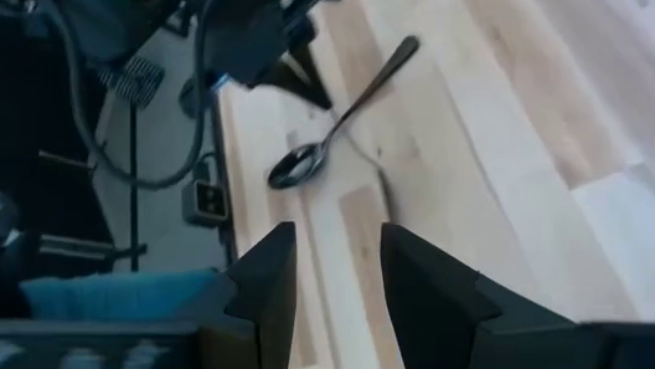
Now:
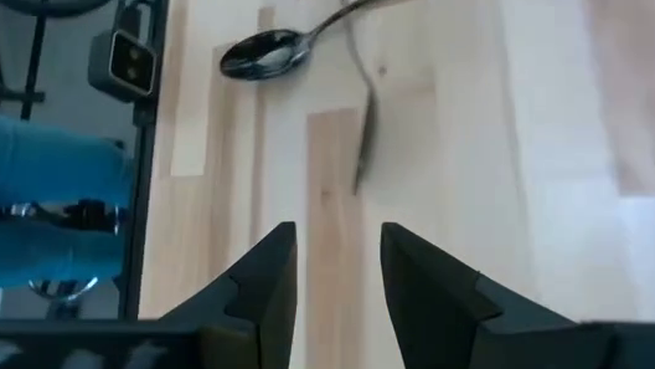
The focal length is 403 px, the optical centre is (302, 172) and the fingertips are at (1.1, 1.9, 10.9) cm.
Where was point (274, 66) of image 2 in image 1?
[303, 173]
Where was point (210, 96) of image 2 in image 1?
[268, 206]
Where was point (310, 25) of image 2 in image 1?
[323, 135]
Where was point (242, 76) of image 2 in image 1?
[287, 185]
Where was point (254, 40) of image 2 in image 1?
[287, 159]
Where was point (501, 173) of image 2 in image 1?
[481, 196]
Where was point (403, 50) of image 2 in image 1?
[390, 132]
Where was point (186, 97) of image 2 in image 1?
[252, 212]
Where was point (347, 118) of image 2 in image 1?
[367, 192]
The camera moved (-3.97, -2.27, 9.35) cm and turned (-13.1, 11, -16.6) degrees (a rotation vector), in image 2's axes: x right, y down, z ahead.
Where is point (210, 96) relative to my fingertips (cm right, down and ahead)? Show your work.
In image 1: (268, 206)
Lens distortion: small
With the camera's turn undone = (268, 206) rotated by (13.1, -11, 16.6) degrees = (193, 91)
Parallax in x = 193 - 210 = -17 px
Pixels from centre = 193 - 302 = -109 px
Depth = (focal length * move right - pixels from centre * move ahead) / parallax = (403 * (-3.97) - (-109) * 9.35) / (-17) = (-1599.91 - (-1019.15)) / (-17) = -580.76 / (-17) = 34.2 cm
Right of the camera = (x - centre x) * depth / focal length = (210 - 302) * 34.2 / 403 = -7.8 cm
Down from the camera = (y - centre y) * depth / focal length = (96 - 172) * 34.2 / 403 = -6.4 cm
Offset = (right, down, depth) - fingertips = (-7.8, -6.4, 34.2) - (1.1, 1.9, 10.9) = (-8.9, -8.3, 23.3) cm
If I closed now, would that point be between the fingertips? no
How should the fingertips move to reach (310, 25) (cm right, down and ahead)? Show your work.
In image 1: (323, 135)
Lens distortion: small
With the camera's turn undone = (323, 135) rotated by (13.1, -11, 16.6) degrees = (269, 36)
Parallax in x = 269 - 310 = -41 px
Pixels from centre = 269 - 302 = -33 px
Depth = (focal length * move right - pixels from centre * move ahead) / parallax = (403 * (-3.97) - (-33) * 9.35) / (-41) = (-1599.91 - (-308.55)) / (-41) = -1291.36 / (-41) = 31.5 cm
Right of the camera = (x - centre x) * depth / focal length = (310 - 302) * 31.5 / 403 = 0.6 cm
Down from the camera = (y - centre y) * depth / focal length = (25 - 172) * 31.5 / 403 = -11.5 cm
Offset = (right, down, depth) - fingertips = (0.6, -11.5, 31.5) - (1.1, 1.9, 10.9) = (-0.5, -13.4, 20.6) cm
If I closed now, would that point be between the fingertips? no
